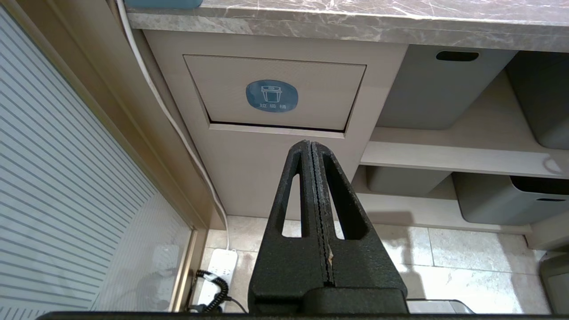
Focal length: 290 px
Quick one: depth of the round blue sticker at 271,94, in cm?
About 56.0 cm

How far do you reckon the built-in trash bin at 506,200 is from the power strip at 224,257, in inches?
About 36.6 in

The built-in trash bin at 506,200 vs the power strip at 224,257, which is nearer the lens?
The built-in trash bin

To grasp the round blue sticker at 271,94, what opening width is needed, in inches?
About 3.9 in

